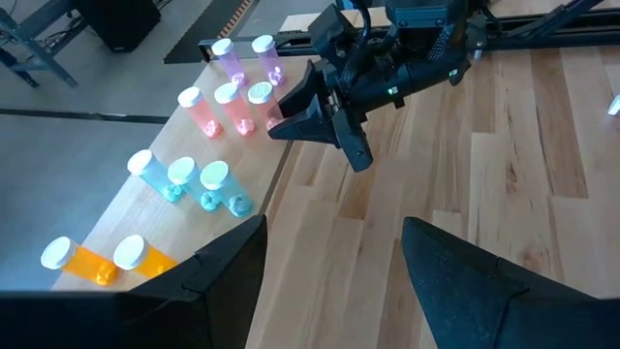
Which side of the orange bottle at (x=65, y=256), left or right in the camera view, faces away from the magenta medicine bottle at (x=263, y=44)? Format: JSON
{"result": "left"}
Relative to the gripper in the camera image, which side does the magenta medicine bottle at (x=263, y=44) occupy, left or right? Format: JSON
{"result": "left"}
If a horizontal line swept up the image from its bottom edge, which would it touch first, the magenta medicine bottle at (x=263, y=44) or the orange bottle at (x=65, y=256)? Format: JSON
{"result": "the orange bottle"}
